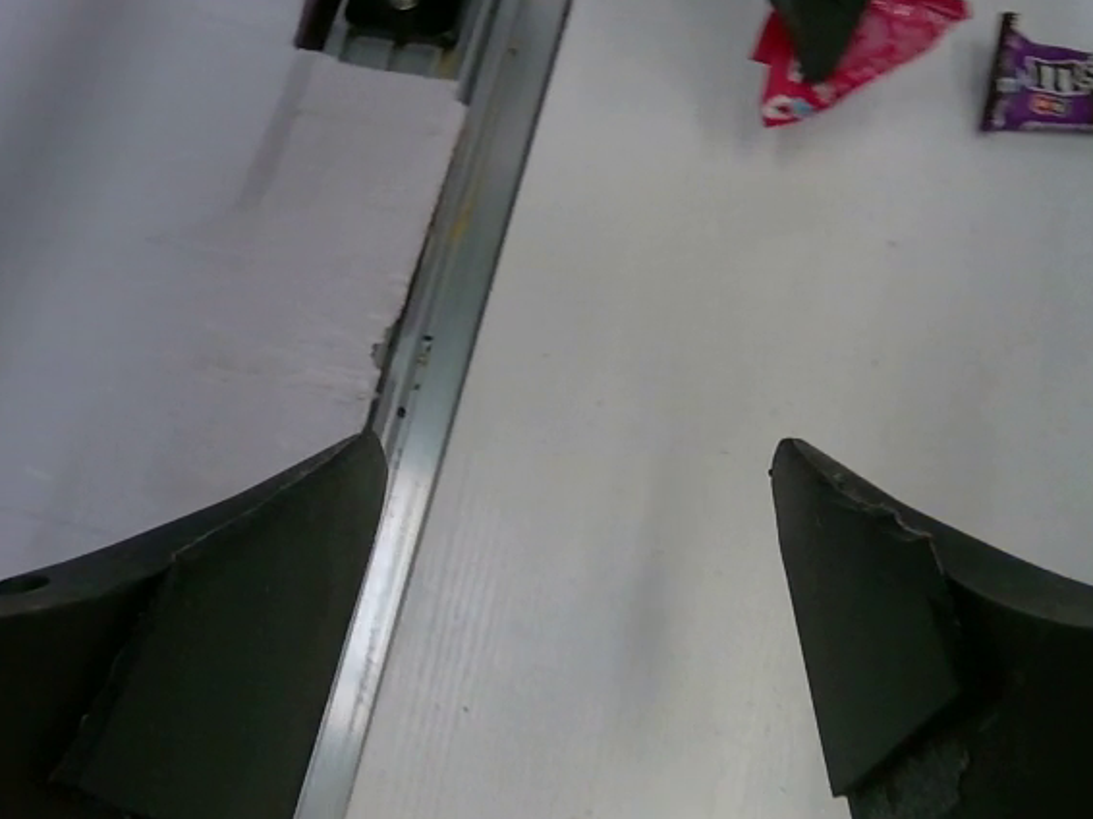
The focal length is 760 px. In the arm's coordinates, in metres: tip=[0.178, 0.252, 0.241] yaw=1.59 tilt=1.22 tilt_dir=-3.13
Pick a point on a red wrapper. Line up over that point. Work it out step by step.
Red wrapper: pixel (902, 24)
Spot straight below the gripper: (593, 559)
Offset right in the picture ≈ 0.146 m
Offset up in the picture ≈ 0.240 m
Picture right, in the arm's axes = (cos(yaw), sin(yaw)) = (cos(1.59), sin(1.59)) = (-0.019, 1.000)
Picture up, in the arm's axes = (-sin(yaw), cos(yaw)) = (-1.000, -0.019)
Move = offset right * picture right + offset up * picture up = 0.146 * (-0.019, 1.000) + 0.240 * (-1.000, -0.019) = (-0.243, 0.141) m
New position = tip + move = (0.178, 0.252) + (-0.243, 0.141) = (-0.065, 0.393) m
Length of the move = sqrt((-0.243)^2 + 0.141^2) = 0.281 m
Already lined up (within 0.02 m)? 0.281 >= 0.02, so no
